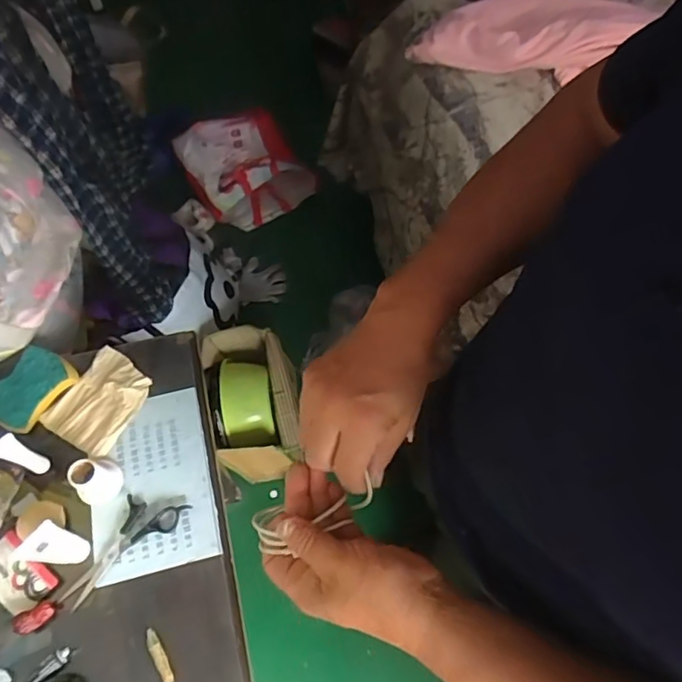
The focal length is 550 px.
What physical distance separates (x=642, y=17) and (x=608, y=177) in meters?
0.919

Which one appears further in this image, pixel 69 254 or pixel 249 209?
pixel 249 209

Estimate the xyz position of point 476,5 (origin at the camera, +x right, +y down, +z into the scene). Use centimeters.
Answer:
(28.5, -70.5, 115.4)

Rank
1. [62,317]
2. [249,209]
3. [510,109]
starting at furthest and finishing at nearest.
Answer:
1. [249,209]
2. [510,109]
3. [62,317]

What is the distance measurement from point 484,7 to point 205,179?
978mm

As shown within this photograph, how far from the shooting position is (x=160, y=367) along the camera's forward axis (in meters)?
0.731

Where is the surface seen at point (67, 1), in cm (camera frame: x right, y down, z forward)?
(-38.4, -47.5, 76.9)

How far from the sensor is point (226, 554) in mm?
643

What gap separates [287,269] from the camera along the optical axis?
5.882 ft

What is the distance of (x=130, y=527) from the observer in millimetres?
643

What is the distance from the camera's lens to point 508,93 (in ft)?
3.612

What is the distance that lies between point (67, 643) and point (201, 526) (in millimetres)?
178

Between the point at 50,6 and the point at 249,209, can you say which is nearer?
the point at 50,6

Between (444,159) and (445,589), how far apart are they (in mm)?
923

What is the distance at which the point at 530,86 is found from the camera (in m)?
1.095

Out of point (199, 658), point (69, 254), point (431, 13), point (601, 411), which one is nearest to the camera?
point (601, 411)

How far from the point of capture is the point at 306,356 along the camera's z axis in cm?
164.6

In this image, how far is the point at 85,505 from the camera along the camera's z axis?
66.2cm

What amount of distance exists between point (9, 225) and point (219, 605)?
1.526 ft

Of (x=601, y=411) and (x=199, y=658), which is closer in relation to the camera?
(x=601, y=411)

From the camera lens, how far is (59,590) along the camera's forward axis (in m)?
0.615

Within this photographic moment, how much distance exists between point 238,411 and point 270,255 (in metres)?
0.653

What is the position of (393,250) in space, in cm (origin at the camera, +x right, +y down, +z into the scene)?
(12.8, -22.0, 133.8)
